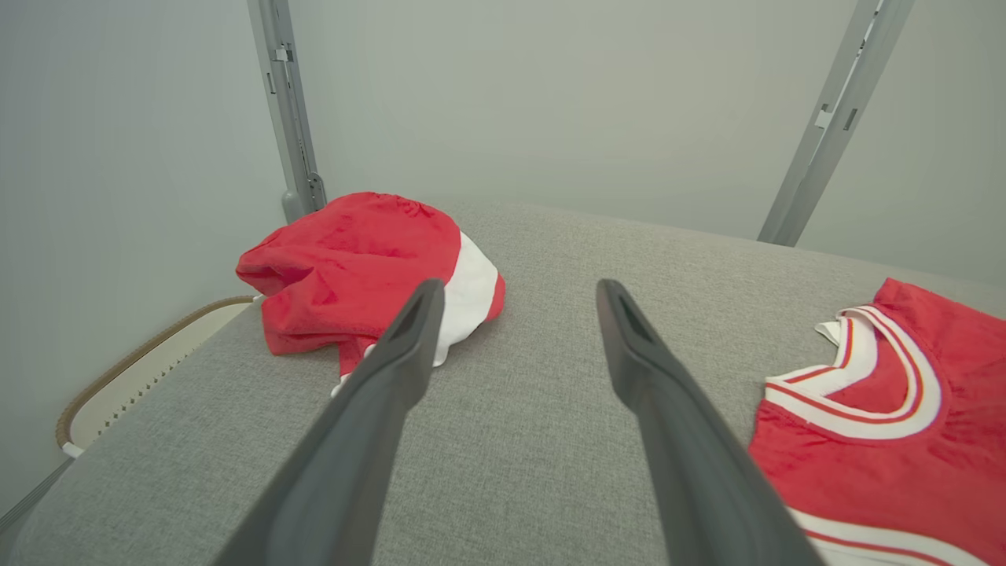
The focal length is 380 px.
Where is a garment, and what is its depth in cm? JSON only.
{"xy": [336, 268], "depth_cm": 26.8}
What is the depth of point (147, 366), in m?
0.513
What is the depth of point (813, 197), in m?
0.676
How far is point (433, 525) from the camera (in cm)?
18.0
